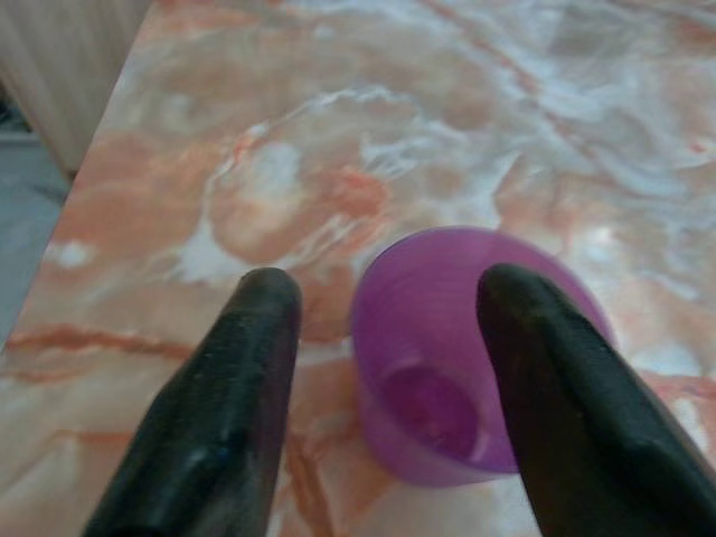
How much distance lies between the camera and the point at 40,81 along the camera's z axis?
93.5cm

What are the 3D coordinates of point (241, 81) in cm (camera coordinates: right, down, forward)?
(-8.6, -13.7, 32.9)

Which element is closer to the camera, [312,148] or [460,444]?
[460,444]

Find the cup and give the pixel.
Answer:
(470,357)

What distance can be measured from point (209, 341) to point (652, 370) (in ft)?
0.725

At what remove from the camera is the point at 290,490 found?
172 mm

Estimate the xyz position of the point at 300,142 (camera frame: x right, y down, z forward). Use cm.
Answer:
(-3.8, -8.2, 29.2)

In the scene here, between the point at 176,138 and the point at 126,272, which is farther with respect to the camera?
the point at 176,138

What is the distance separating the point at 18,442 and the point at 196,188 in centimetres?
14.7

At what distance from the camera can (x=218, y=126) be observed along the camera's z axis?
0.295 m

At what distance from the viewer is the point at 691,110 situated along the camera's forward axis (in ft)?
1.173

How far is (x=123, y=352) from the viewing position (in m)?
0.200

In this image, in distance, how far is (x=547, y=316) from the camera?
0.079 m

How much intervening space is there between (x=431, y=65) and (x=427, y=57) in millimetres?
12

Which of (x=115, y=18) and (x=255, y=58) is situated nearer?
(x=255, y=58)

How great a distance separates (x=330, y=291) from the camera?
22.6 cm

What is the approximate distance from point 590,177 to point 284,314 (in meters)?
0.275

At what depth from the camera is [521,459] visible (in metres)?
0.083
